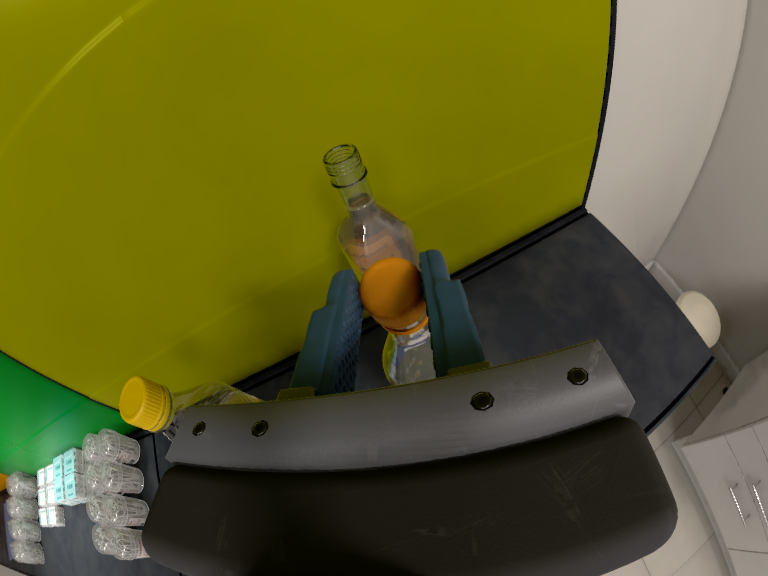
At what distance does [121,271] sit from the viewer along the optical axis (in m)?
0.249

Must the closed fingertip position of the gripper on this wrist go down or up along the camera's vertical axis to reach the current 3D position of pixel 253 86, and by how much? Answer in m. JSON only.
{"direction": "up", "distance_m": 0.144}

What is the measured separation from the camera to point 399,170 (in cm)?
30.8

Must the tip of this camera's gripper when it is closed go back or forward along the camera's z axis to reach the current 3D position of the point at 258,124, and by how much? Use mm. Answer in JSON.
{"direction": "forward", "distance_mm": 64}

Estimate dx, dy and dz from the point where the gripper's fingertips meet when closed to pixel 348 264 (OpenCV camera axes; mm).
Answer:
(-45, -23, 225)

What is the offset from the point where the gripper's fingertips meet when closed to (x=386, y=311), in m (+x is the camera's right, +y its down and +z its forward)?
(-0.002, 0.015, -0.011)

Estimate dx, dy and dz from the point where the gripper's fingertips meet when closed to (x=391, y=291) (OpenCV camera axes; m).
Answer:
(0.000, 0.007, -0.008)

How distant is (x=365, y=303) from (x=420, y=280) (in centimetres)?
2.7

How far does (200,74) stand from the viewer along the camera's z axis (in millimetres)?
168

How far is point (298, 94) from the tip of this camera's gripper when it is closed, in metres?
0.171

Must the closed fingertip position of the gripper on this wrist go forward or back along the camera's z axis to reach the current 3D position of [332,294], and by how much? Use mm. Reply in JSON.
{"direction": "back", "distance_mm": 19}

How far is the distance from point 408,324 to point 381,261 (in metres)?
0.033

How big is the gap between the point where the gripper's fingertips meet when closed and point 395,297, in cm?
1.4

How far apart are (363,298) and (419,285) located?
0.086ft

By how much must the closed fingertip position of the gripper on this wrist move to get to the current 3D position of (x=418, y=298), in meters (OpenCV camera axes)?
(0.012, 0.010, -0.012)

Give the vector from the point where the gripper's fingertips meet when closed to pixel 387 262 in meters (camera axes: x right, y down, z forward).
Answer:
(-0.001, -0.007, -0.003)

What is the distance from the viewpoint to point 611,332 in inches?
14.45

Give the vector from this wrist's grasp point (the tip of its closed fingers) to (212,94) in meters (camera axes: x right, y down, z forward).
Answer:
(-0.129, -0.137, 0.029)

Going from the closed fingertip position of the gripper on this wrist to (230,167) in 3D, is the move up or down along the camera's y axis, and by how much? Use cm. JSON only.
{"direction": "up", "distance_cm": 9.5}

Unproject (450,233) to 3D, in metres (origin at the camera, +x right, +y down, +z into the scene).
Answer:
(0.087, -0.071, 0.411)
